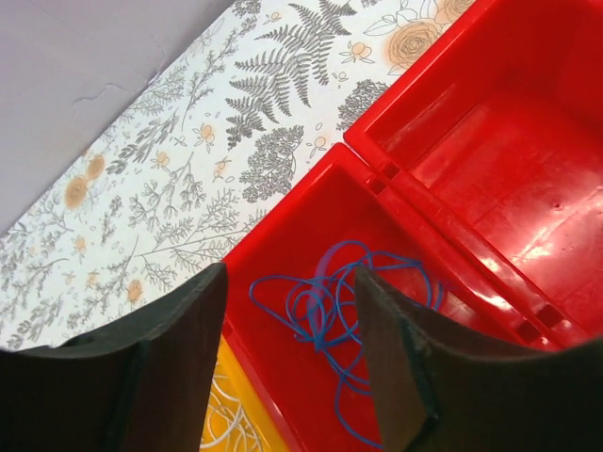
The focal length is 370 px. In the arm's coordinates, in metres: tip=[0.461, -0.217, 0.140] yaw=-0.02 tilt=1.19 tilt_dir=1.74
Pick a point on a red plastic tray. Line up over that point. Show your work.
Red plastic tray: pixel (486, 136)
Going straight down, the gripper lands at: (366, 297)
Error right in the picture: about 0.085 m
Error up in the picture: about 0.098 m
Picture right, in the arm's axes = (cos(yaw), sin(yaw)) = (cos(-0.02), sin(-0.02)) = (1.000, -0.020)
Picture up, in the arm's axes = (-sin(yaw), cos(yaw)) = (0.020, 1.000)
Move = error right * picture right + error up * picture up = 0.085 * (1.000, -0.020) + 0.098 * (0.020, 1.000) = (0.087, 0.096) m
Goal = tip + move = (0.461, -0.217) + (0.087, 0.096) = (0.548, -0.121) m
Length of the move = sqrt(0.087^2 + 0.096^2) = 0.130 m
Lined up before the move (within 0.02 m)? 0.130 >= 0.02, so no
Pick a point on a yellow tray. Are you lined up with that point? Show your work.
Yellow tray: pixel (239, 424)
Going straight down, the gripper lands at: (366, 297)
Error right in the picture: about -0.091 m
Error up in the picture: about -0.085 m
Picture right, in the arm's axes = (cos(yaw), sin(yaw)) = (cos(-0.02), sin(-0.02)) = (1.000, -0.020)
Picture up, in the arm's axes = (-sin(yaw), cos(yaw)) = (0.020, 1.000)
Move = error right * picture right + error up * picture up = -0.091 * (1.000, -0.020) + (-0.085) * (0.020, 1.000) = (-0.093, -0.083) m
Goal = tip + move = (0.461, -0.217) + (-0.093, -0.083) = (0.368, -0.300) m
Length of the move = sqrt((-0.093)^2 + (-0.083)^2) = 0.125 m
Lined up (within 0.02 m)? 0.125 >= 0.02, so no
